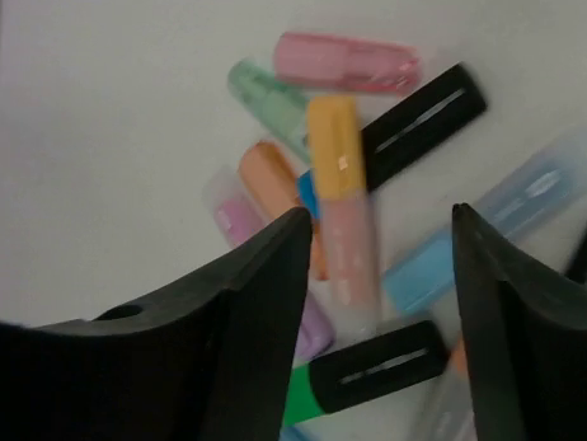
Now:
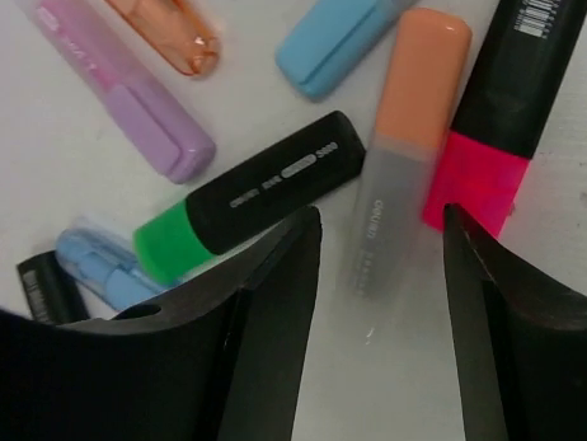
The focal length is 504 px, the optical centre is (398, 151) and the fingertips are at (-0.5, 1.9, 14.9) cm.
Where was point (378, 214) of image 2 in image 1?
[446, 422]
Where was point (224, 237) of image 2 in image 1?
[334, 404]
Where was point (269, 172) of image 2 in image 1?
[373, 361]
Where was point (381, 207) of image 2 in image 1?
[448, 418]
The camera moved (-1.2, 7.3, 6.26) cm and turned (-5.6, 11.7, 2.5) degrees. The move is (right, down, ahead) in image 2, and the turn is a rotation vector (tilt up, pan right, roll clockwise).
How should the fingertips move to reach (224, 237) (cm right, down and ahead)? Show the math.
Same point in image 1: (334, 404)
Lens distortion: small
With the camera's turn undone = (334, 404) rotated by (5.6, -11.7, -2.5) degrees = (241, 359)
Disparity in y = 359 - 237 = 122 px
Pixels from centre = 359 - 151 = 208 px
Depth = (focal length * move down - pixels from centre * move ahead) / disparity = (504 * 7.3 - 208 * 6.26) / 122 = (3679.2 - 1302.08) / 122 = 2377.12 / 122 = 19.5 cm
Right of the camera = (x - centre x) * depth / focal length = (224 - 398) * 19.5 / 504 = -6.7 cm
Down from the camera = (y - centre y) * depth / focal length = (237 - 151) * 19.5 / 504 = 3.3 cm
Offset = (right, down, depth) - fingertips = (-6.7, 3.3, 19.5) - (-0.5, 1.9, 14.9) = (-6.2, 1.4, 4.6) cm
Between the fingers? no
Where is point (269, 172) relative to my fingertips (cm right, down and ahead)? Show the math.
Same point in image 1: (373, 361)
Lens distortion: small
With the camera's turn undone = (373, 361) rotated by (5.6, -11.7, -2.5) degrees = (278, 313)
Disparity in y = 313 - 172 = 141 px
Pixels from centre = 313 - 151 = 162 px
Depth = (focal length * move down - pixels from centre * move ahead) / disparity = (504 * 7.3 - 162 * 6.26) / 141 = (3679.2 - 1014.12) / 141 = 2665.08 / 141 = 18.9 cm
Right of the camera = (x - centre x) * depth / focal length = (269 - 398) * 18.9 / 504 = -4.8 cm
Down from the camera = (y - centre y) * depth / focal length = (172 - 151) * 18.9 / 504 = 0.8 cm
Offset = (right, down, depth) - fingertips = (-4.8, 0.8, 18.9) - (-0.5, 1.9, 14.9) = (-4.3, -1.1, 4.0) cm
Between the fingers? no
